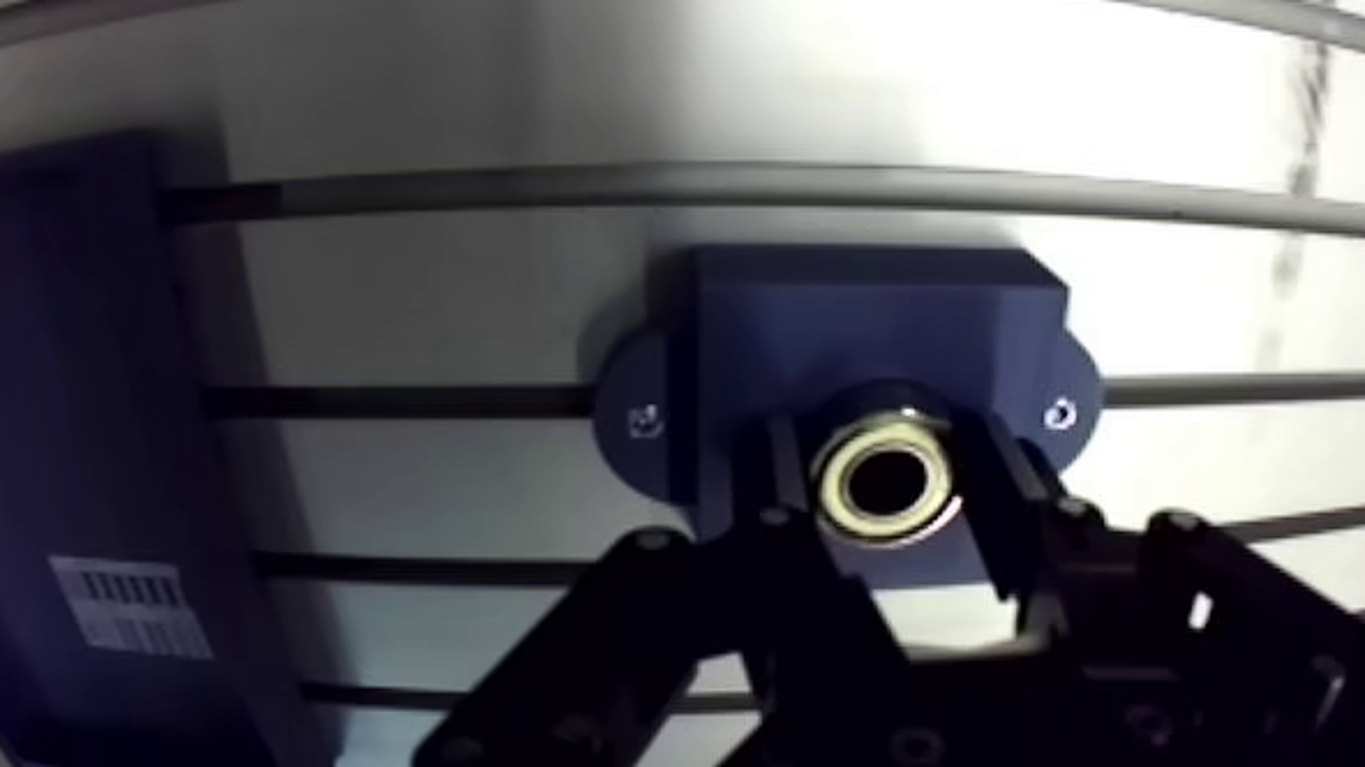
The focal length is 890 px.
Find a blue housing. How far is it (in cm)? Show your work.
Location: (853, 338)
Edge pixels: (596, 412), (1064, 324)
Span in pixels = √((1064 - 596)² + (412 - 324)²) = 476 px
Real span ≈ 10.1 cm
Distance = focal length × real span / span in pixels = 890 × 10.1 / 476 = 18.9 cm
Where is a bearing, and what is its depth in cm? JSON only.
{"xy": [892, 486], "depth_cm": 17.9}
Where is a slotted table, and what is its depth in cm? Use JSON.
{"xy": [677, 86], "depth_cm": 17.1}
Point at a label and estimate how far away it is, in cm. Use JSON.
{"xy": [132, 606], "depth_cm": 21.1}
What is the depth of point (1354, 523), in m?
0.243
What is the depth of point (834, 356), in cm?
17.4
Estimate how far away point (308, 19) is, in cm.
15.8
